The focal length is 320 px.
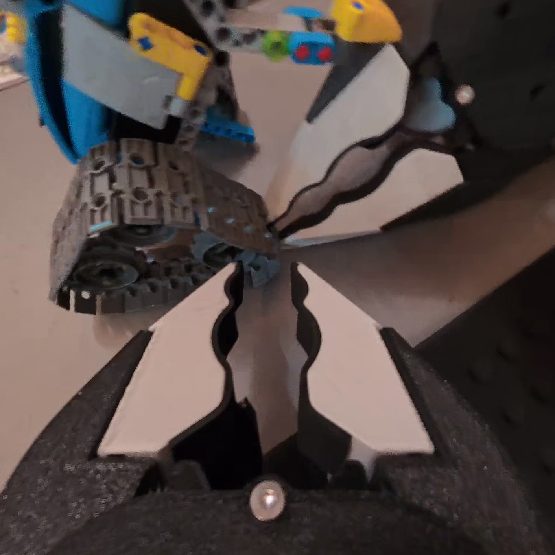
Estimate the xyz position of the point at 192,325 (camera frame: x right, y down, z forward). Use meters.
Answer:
(-0.026, 0.015, 0.094)

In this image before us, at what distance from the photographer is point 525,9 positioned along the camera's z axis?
4.50 inches

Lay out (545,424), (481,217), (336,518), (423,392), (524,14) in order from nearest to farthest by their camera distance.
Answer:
1. (336,518)
2. (423,392)
3. (524,14)
4. (545,424)
5. (481,217)

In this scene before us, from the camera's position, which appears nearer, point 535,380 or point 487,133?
point 487,133

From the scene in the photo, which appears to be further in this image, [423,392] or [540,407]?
[540,407]

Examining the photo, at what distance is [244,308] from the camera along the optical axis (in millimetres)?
188

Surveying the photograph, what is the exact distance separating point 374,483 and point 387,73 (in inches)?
5.58

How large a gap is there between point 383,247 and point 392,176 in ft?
0.222

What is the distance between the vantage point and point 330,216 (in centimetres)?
16.3

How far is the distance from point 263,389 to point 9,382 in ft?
0.444

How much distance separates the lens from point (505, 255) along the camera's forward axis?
0.697 ft

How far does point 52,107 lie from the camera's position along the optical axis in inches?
4.57

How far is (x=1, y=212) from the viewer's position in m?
0.200

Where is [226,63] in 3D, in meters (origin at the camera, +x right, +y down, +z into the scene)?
(-0.019, -0.077, 0.120)

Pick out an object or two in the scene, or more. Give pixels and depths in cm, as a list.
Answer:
- grey tread [156,211]: 11.4 cm

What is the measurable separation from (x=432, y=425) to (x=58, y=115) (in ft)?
0.512

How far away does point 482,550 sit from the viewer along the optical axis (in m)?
0.044

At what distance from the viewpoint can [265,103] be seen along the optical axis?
24.9 centimetres
